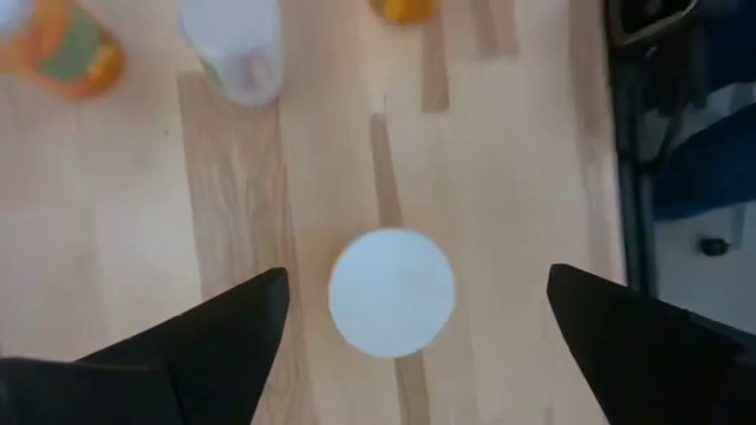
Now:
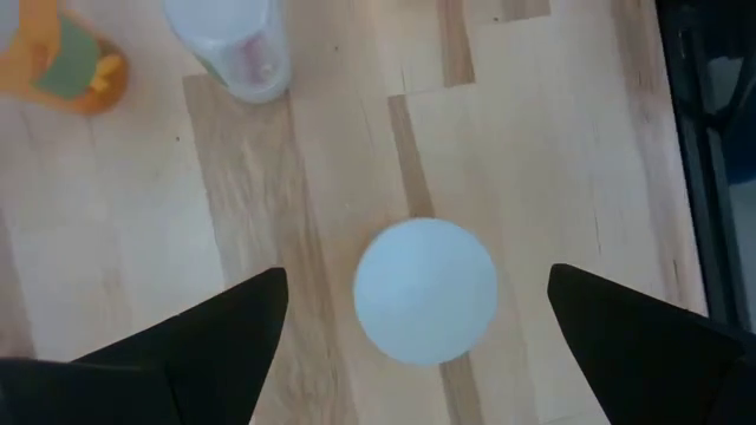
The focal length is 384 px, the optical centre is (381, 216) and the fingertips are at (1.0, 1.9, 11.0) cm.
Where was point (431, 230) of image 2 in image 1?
[403, 239]
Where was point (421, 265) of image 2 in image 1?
[392, 267]
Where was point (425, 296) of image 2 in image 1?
[394, 294]
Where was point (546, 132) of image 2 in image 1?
[507, 162]
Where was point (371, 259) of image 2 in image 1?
[347, 260]
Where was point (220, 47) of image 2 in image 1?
[225, 54]
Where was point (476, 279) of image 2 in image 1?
[439, 282]
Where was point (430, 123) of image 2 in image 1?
[406, 143]
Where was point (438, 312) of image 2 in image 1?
[404, 308]
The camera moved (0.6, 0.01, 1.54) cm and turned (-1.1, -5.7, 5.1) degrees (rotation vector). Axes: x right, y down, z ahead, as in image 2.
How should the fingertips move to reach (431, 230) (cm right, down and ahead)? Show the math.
In image 1: (403, 239)
Lens distortion: small
Without the rotation = (403, 239) rotated by (1.1, 5.7, -5.1) degrees = (443, 228)
Disparity in x = 443 - 431 = 12 px
Pixels from centre = 443 - 381 = 62 px
Depth = (focal length * move right - pixels from centre * move ahead) / disparity = (384 * 0.6 - 62 * 1.54) / 12 = (230.4 - 95.48) / 12 = 134.92 / 12 = 11.2 cm
Right of the camera = (x - centre x) * depth / focal length = (431 - 381) * 11.2 / 384 = 1.5 cm
Down from the camera = (y - centre y) * depth / focal length = (230 - 216) * 11.2 / 384 = 0.4 cm
Offset = (right, down, depth) - fingertips = (1.5, 0.4, 11.2) - (1.0, 1.9, 11.0) = (0.5, -1.5, 0.2) cm
Between the fingers? maybe
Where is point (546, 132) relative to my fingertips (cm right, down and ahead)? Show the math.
In image 1: (507, 162)
Lens distortion: small
Without the rotation = (507, 162) rotated by (1.1, 5.7, -5.1) degrees = (545, 139)
Disparity in y = 139 - 132 = 7 px, too small to triangulate
Depth ~ 18.9 cm
Right of the camera = (x - centre x) * depth / focal length = (546 - 381) * 18.9 / 384 = 8.1 cm
Down from the camera = (y - centre y) * depth / focal length = (132 - 216) * 18.9 / 384 = -4.1 cm
Offset = (right, down, depth) - fingertips = (8.1, -4.1, 18.9) - (1.0, 1.9, 11.0) = (7.1, -6.0, 7.9) cm
Between the fingers? no
